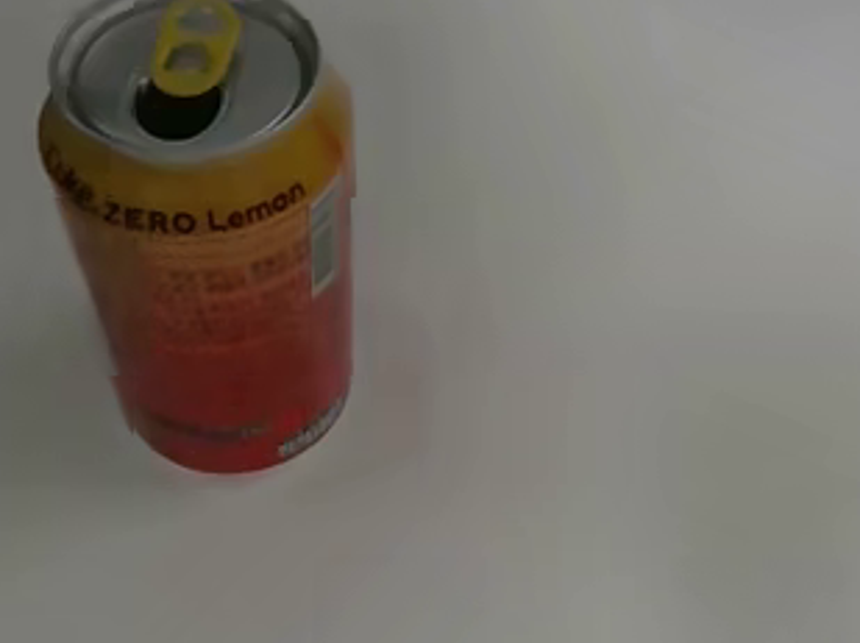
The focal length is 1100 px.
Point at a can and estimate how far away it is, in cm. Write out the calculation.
Pixel: (204, 232)
Endpoints: (68, 225), (349, 225)
Size in pixels = 349 - 68 = 281 px
Physical size ~ 6.0 cm
Depth = focal length * physical size / size in pixels = 1100 * 6.0 / 281 = 23.5 cm
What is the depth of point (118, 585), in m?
0.281
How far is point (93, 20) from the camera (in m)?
0.226
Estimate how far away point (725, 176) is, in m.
0.385
